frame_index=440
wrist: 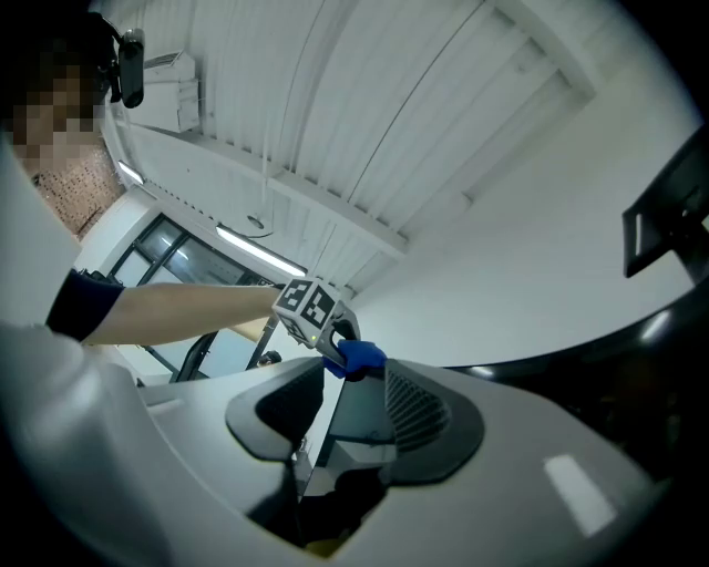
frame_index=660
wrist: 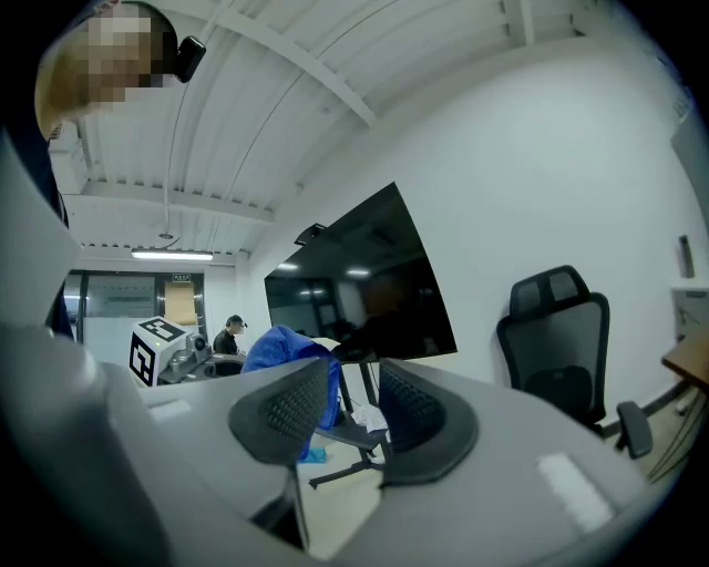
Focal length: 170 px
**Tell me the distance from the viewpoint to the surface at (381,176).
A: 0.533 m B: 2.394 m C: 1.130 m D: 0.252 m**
C

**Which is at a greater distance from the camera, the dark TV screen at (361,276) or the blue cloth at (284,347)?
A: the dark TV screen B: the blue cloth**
A

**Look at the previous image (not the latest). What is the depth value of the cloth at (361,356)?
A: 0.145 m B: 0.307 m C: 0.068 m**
B

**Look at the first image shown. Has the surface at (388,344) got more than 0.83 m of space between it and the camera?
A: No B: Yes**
B

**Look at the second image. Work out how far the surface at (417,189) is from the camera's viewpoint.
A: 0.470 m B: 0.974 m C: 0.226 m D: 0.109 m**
B

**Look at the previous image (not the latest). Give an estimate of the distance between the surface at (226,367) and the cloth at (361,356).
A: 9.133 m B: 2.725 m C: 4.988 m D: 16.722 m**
B

